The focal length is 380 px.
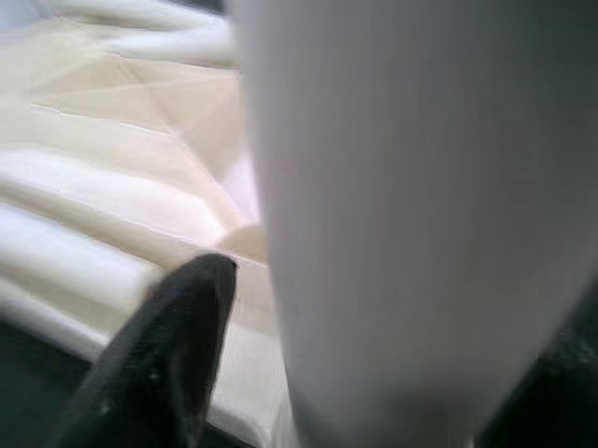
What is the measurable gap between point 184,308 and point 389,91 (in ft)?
0.257

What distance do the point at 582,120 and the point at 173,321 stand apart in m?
0.105

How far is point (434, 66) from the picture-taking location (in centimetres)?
10.1

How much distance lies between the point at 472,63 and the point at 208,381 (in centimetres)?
10.0

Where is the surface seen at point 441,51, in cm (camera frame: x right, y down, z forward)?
(3.8, -4.5, 10.1)

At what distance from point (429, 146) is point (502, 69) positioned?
0.027 m

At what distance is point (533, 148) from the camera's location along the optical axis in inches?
3.90

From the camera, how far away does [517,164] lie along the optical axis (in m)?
0.100

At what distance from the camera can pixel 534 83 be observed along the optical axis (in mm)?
97

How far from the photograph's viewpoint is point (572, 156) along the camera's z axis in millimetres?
99

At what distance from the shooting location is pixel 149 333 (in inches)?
2.48

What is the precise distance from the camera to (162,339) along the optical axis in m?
0.064

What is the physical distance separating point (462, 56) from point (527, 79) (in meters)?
0.018

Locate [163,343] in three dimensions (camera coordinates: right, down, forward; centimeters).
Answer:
(-2.3, 2.1, 6.4)

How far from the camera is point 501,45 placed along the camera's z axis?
0.098m

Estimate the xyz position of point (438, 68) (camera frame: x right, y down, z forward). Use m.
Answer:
(0.037, -0.040, 0.101)

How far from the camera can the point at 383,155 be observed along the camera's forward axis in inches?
4.15
